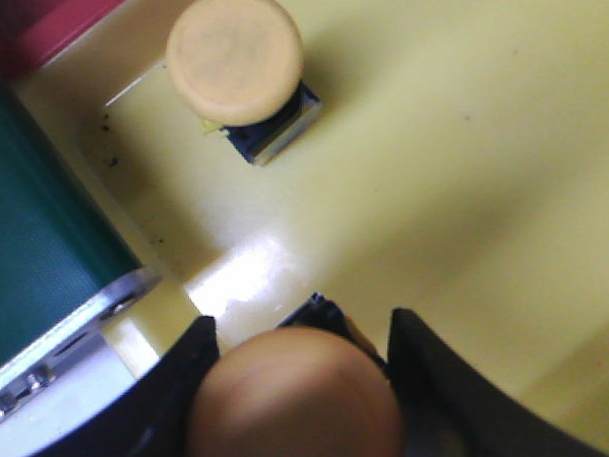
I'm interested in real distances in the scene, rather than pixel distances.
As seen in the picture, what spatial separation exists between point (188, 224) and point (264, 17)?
0.100 meters

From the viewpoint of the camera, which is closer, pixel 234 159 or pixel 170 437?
pixel 170 437

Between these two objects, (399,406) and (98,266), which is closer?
(399,406)

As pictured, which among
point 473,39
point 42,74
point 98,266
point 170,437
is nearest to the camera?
point 170,437

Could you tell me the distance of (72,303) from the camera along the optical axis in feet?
0.474

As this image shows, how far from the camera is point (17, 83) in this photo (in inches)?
7.24

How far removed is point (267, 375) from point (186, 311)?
130 millimetres

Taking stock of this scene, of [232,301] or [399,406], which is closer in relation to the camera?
[399,406]

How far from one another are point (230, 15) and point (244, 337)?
0.126m

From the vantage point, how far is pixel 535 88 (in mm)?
208

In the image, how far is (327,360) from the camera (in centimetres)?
8.6

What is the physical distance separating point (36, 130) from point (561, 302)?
7.96 inches

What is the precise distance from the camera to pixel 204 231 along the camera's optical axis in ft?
0.697

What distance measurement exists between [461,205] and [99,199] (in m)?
0.150

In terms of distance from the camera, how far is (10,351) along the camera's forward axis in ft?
0.475

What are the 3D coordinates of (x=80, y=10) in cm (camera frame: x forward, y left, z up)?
(18.9, 8.5, 8.3)

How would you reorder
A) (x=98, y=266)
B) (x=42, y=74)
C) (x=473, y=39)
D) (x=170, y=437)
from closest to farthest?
(x=170, y=437), (x=98, y=266), (x=42, y=74), (x=473, y=39)

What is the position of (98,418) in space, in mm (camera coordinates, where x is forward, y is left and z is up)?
(73, 30, -27)

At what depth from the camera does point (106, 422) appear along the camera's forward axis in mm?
72

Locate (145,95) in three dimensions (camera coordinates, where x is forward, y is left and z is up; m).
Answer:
(0.217, 0.069, 0.058)

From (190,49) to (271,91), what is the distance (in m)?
0.026

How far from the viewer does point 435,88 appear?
0.689ft

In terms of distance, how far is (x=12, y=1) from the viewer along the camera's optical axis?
0.221 metres
